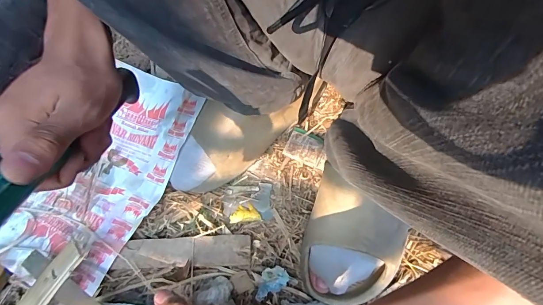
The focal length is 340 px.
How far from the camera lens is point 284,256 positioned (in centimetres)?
40.1

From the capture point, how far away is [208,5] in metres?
0.268

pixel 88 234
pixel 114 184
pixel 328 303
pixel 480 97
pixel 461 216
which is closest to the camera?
pixel 480 97

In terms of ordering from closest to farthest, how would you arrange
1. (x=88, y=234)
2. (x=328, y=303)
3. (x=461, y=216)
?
1. (x=461, y=216)
2. (x=328, y=303)
3. (x=88, y=234)

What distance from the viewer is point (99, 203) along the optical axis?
0.429m

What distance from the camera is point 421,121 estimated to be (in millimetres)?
100

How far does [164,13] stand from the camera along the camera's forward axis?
0.269 metres

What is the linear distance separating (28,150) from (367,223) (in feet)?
1.006

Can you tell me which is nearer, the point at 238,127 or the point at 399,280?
the point at 399,280

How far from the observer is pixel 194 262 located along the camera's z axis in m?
0.385

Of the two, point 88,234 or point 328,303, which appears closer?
point 328,303

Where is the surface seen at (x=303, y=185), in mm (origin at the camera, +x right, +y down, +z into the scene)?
(42, 44, 451)

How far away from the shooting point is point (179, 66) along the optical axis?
290 mm

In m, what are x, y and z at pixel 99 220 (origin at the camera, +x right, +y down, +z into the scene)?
(-0.215, 0.085, 0.420)

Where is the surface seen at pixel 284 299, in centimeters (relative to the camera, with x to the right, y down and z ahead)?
(1.4, 15.8, 36.1)

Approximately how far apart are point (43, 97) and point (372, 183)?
0.706ft

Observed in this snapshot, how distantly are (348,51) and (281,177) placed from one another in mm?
201

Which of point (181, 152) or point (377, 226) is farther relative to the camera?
point (181, 152)

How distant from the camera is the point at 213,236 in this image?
1.306 feet

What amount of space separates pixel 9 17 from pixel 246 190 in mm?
355

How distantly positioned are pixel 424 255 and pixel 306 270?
0.136m

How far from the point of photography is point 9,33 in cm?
40.0
